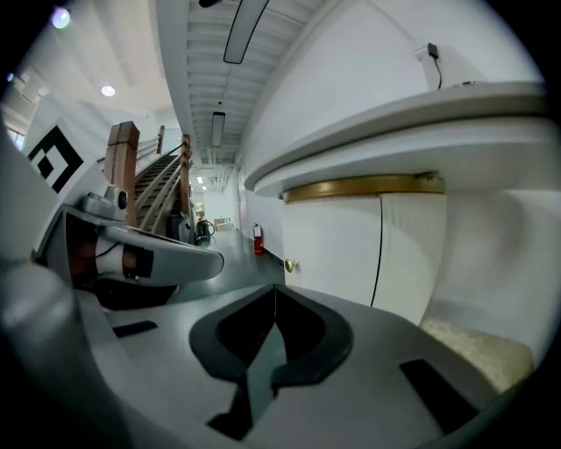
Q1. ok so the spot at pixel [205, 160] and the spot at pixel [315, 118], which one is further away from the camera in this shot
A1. The spot at pixel [205, 160].

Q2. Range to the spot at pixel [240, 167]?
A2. 3.22 m.

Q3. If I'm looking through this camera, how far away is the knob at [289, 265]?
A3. 0.23 m.

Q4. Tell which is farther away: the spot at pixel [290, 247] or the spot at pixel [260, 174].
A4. The spot at pixel [290, 247].

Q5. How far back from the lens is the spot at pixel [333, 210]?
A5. 0.17 m.

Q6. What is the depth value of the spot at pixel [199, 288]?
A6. 1.13 m.

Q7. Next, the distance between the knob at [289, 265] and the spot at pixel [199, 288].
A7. 1.34 m.

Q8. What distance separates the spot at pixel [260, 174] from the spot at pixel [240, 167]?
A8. 3.45 m.

